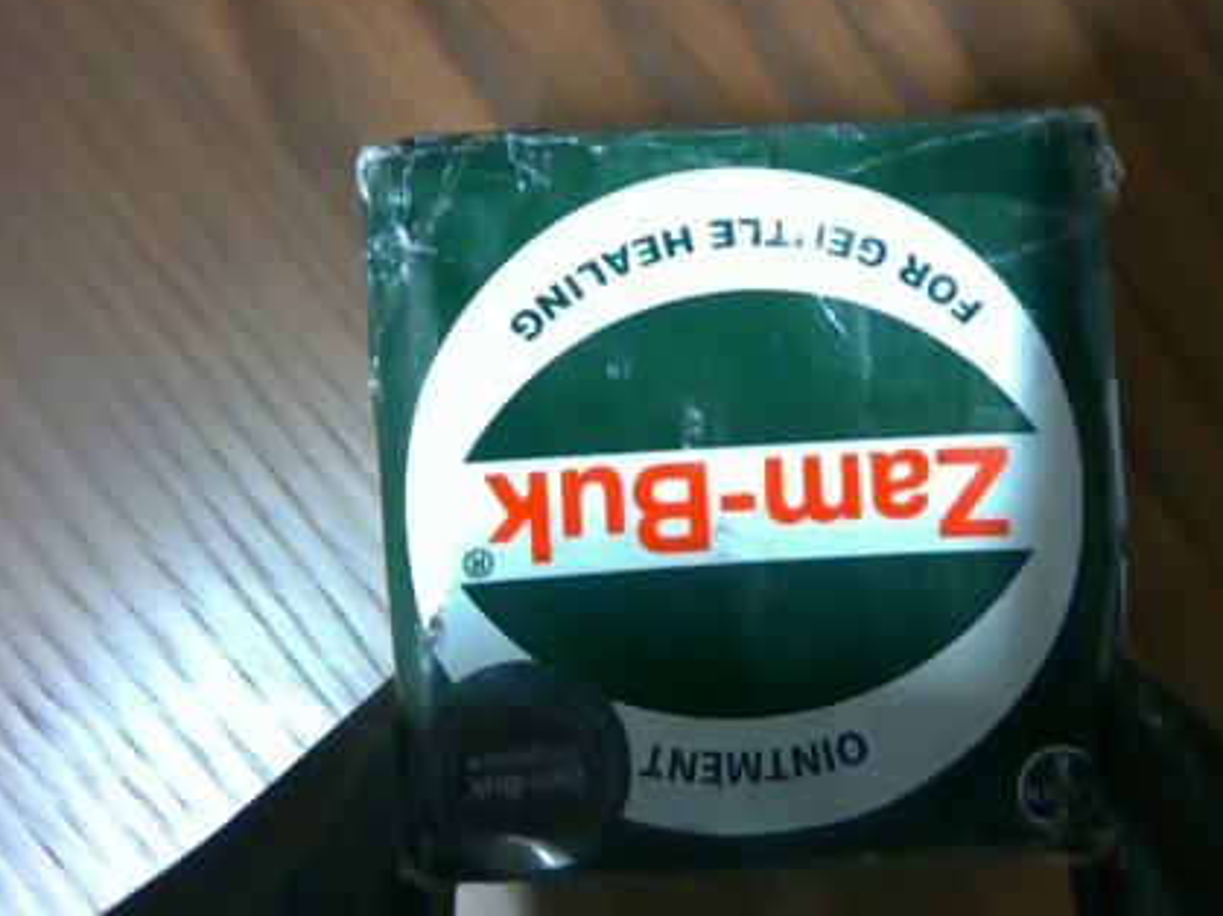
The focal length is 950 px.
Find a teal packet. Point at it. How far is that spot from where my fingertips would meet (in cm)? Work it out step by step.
Where the fingertips would meet: at (730, 734), depth ≈ 9.5 cm
Teal packet: at (745, 389), depth ≈ 7.2 cm
Ahead = object depth - fingertip depth = 7.2 - 9.5 = -2.3 cm
Right of the fingertips ≈ 0.1 cm
Down from the fingertips ≈ -3.5 cm
Straight-line distance = sqrt(ahead^2 + right^2 + down^2) = sqrt((-2.3)^2 + 0.1^2 + (-3.5)^2) = 4.2 cm
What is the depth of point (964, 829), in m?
0.073
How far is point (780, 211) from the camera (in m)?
0.073
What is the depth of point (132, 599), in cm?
9.9
